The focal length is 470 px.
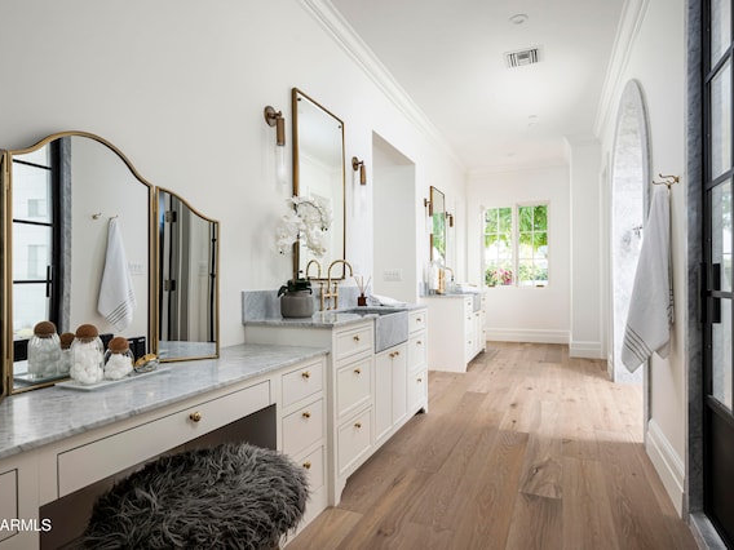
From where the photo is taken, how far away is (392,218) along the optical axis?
16.3ft

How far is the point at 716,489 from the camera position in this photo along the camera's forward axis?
73.0 inches

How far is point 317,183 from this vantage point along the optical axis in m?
2.98

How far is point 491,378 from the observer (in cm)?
485

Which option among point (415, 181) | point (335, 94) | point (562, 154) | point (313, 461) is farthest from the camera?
point (562, 154)

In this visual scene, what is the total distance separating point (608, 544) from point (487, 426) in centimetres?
148

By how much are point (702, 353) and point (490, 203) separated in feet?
19.4

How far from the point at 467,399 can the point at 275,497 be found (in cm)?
311

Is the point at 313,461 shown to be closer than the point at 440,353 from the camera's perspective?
Yes

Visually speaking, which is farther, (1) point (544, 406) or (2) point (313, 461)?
(1) point (544, 406)

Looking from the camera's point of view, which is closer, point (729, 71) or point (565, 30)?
point (729, 71)

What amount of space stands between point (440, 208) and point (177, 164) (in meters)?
4.24

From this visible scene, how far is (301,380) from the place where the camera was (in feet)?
6.52

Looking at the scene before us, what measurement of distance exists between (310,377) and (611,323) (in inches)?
151

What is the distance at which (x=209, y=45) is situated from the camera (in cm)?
215

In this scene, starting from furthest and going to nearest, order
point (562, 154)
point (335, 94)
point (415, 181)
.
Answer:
point (562, 154), point (415, 181), point (335, 94)

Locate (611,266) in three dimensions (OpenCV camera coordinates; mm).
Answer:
(2441, -84, 4693)

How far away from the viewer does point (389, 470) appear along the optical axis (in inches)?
102

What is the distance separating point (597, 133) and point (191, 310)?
533 cm

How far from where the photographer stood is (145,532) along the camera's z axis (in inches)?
40.4

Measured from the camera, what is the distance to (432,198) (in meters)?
5.47

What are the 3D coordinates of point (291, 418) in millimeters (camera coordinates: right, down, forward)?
(-302, 577, 1907)

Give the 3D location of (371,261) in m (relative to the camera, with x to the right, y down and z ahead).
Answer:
(0.04, -0.11, 3.85)
